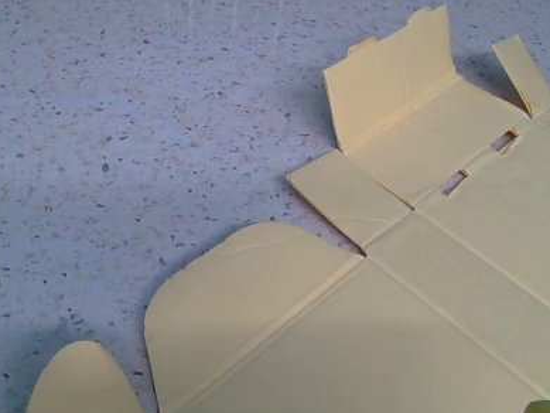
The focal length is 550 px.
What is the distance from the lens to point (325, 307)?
0.203 m

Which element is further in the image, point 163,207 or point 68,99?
point 68,99

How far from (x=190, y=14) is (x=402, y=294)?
0.720 ft

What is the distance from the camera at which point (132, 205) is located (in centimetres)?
22.5

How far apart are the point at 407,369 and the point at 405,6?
0.271m

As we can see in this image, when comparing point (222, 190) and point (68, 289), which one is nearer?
point (68, 289)

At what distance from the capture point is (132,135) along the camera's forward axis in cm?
25.4

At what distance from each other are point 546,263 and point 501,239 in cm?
2.0

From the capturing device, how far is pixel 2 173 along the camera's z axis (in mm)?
227

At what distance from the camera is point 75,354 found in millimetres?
176

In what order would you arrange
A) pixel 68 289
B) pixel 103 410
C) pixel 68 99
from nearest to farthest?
pixel 103 410 → pixel 68 289 → pixel 68 99

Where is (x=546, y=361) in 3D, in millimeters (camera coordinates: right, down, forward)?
(97, 56, 201)

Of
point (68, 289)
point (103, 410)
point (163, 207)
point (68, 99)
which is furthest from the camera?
point (68, 99)

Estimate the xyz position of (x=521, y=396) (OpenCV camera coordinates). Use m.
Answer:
(0.083, 0.065, 0.190)

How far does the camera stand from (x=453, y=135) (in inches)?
11.25

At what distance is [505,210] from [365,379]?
0.114 metres

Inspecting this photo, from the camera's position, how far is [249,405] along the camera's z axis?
0.173 m

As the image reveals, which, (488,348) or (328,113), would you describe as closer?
(488,348)

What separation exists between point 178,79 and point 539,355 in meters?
0.208

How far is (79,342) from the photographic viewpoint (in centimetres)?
17.9

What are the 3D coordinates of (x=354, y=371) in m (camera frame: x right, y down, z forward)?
(0.027, 0.056, 0.187)

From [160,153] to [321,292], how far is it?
0.098 metres

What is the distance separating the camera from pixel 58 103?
263 mm
